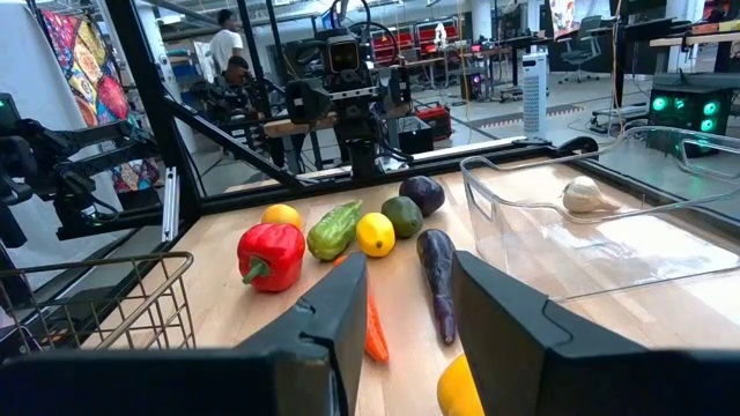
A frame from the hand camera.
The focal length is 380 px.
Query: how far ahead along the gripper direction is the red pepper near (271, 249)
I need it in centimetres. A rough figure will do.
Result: about 28 centimetres
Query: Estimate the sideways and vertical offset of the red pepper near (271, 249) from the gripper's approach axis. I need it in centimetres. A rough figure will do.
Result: left: 12 centimetres, down: 13 centimetres
